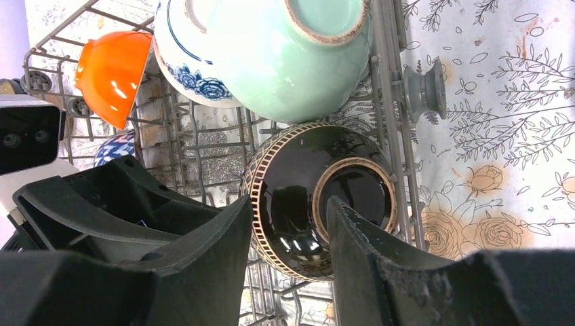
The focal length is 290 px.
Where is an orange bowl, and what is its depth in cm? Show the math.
Pixel: (112, 60)
Edges: (96, 113), (122, 31)
Size in pixels = √((122 - 96)² + (113 - 31)²) = 86 px
Actual size ≈ 9.1 cm
Distance = focal length · actual size / size in pixels = 290 · 9.1 / 86 = 30.7 cm
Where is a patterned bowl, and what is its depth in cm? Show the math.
Pixel: (318, 162)
Edges: (253, 245), (378, 147)
Size in pixels = √((378 - 253)² + (245 - 147)²) = 159 px
Actual size ≈ 9.8 cm
Distance = focal length · actual size / size in pixels = 290 · 9.8 / 159 = 17.9 cm
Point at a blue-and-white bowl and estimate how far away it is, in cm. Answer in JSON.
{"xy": [182, 15], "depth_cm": 20.5}
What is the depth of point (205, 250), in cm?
8.0
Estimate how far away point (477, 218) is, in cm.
20.4
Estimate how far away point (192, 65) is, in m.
0.216
